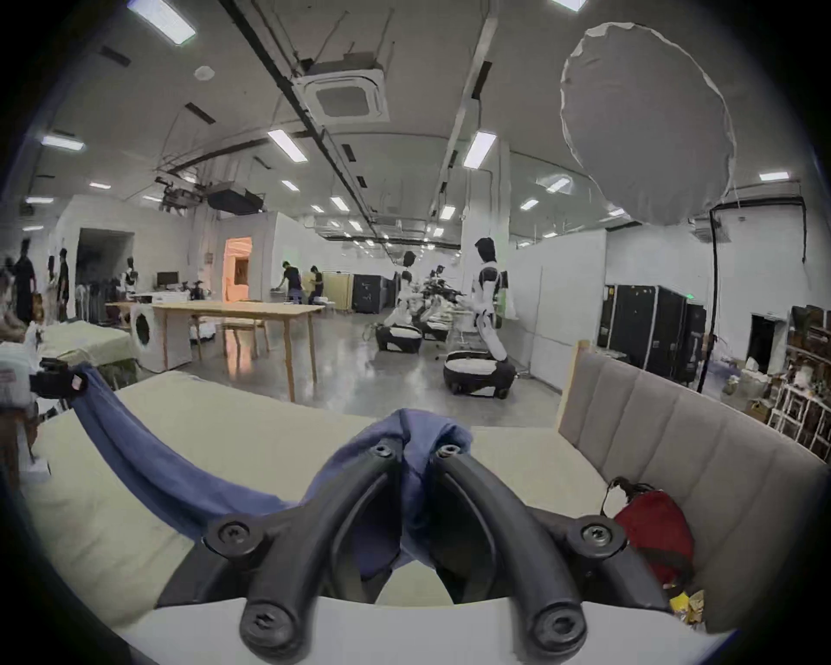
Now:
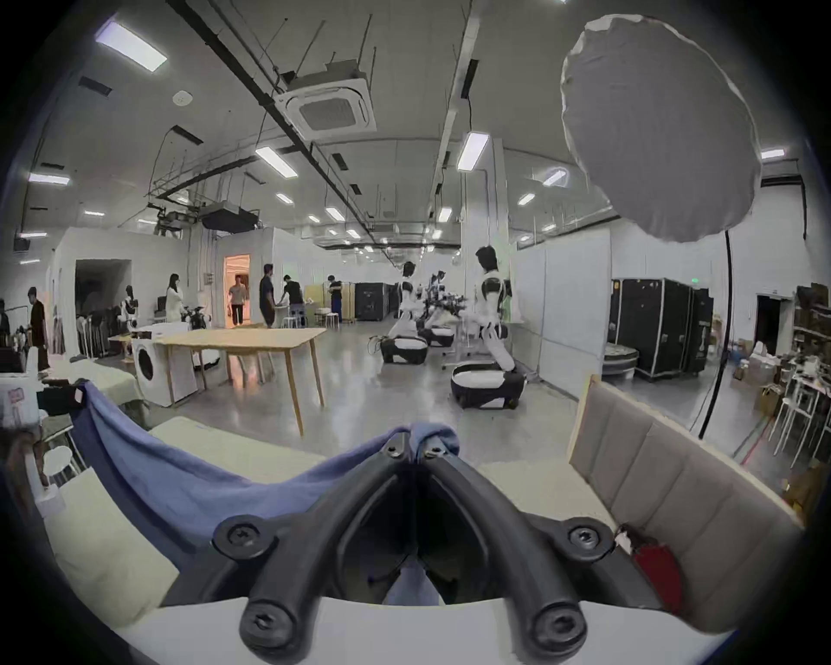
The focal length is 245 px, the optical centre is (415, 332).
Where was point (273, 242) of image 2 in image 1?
[276, 227]
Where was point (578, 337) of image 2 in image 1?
[569, 332]
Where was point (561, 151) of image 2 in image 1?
[566, 158]
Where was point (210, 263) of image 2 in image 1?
[212, 243]
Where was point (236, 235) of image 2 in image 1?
[239, 217]
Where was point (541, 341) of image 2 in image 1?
[533, 338]
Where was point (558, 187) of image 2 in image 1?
[562, 194]
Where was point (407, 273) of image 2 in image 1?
[406, 263]
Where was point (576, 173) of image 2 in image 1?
[580, 182]
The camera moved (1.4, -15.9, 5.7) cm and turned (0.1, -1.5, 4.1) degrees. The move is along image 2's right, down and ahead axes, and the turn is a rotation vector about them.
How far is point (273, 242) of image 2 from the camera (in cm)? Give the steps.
In image 1: (276, 227)
Lens distortion: too large to triangulate
Depth by eye: about 591.2 cm
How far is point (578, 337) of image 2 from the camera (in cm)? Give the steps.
In image 1: (569, 332)
Lens distortion: too large to triangulate
Depth by eye: about 219.4 cm
